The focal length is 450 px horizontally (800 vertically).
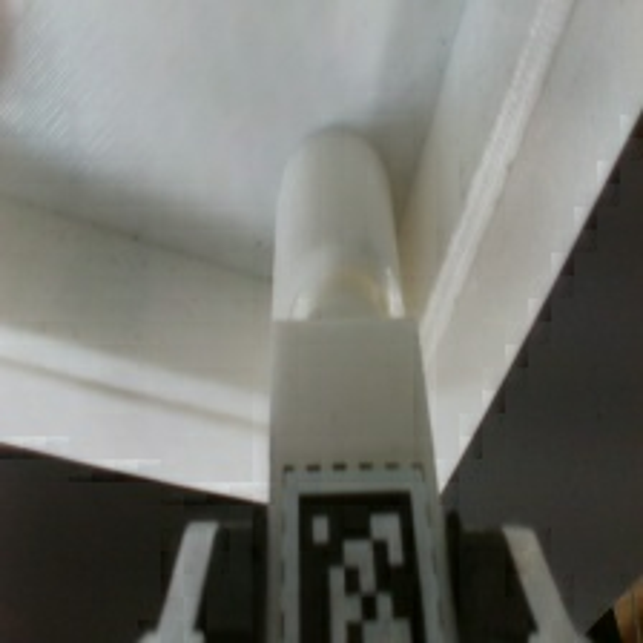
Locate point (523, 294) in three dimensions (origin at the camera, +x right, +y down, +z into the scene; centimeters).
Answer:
(4.3, -0.3, 9.9)

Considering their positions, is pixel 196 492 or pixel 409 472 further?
pixel 196 492

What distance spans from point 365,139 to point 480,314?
0.035 m

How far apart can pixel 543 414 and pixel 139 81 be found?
0.501 feet

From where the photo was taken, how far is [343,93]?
10.4cm

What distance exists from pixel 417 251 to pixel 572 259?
2.50 inches

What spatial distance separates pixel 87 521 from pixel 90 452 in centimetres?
9.2

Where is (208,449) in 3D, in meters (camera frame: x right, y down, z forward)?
(-0.032, 0.020, 0.123)

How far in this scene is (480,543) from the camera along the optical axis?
0.243 ft

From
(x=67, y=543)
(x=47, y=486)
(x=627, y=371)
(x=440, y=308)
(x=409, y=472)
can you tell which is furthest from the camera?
(x=67, y=543)

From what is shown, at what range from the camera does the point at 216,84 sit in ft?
0.337

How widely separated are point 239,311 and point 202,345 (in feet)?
0.038

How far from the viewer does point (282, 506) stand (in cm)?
6.9

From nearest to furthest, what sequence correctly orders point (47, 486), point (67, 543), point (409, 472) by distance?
point (409, 472) → point (47, 486) → point (67, 543)

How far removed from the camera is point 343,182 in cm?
9.9

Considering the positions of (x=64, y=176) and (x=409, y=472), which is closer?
(x=409, y=472)

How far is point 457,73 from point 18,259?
0.340 ft

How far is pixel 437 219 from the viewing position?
10.0 cm

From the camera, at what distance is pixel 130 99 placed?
0.340 ft

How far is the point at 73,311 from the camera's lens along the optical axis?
10.6 centimetres

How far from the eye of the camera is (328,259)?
9.1 centimetres

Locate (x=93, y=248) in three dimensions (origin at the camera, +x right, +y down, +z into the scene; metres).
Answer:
(-0.058, -0.010, 0.114)

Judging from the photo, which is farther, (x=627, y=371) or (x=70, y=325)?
(x=627, y=371)
